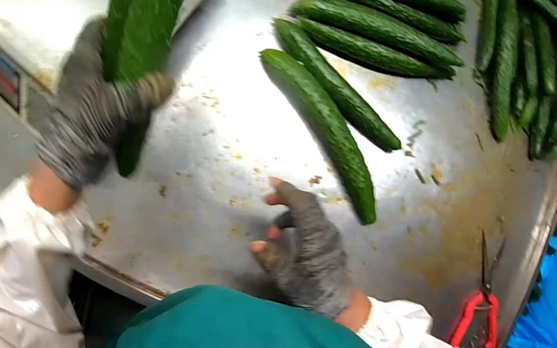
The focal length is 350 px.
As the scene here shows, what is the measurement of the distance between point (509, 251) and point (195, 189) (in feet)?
1.775

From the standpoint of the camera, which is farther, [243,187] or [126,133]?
[243,187]

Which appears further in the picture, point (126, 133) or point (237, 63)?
point (237, 63)

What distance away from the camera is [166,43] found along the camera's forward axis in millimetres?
212

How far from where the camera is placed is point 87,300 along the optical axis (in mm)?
1060

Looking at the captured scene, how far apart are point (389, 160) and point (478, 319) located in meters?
0.333

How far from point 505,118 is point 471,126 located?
6.3 centimetres

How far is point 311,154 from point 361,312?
0.224m

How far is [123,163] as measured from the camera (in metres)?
0.251

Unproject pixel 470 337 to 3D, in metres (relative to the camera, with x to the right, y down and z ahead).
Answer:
(0.328, 0.286, 0.495)

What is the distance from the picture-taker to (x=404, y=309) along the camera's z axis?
358mm

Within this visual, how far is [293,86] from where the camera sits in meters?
0.435

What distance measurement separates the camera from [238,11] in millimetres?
464

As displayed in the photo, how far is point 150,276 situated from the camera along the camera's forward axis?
0.443 m

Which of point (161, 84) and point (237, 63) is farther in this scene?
point (237, 63)

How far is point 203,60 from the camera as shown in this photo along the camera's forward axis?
0.462 metres

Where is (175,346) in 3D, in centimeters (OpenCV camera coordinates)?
(-7.3, 12.0, 21.7)

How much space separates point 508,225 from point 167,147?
0.571 metres

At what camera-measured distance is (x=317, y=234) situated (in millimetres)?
307

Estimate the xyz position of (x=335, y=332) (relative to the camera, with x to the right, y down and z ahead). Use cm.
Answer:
(4.6, 13.1, 26.6)

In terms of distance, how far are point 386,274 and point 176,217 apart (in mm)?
311
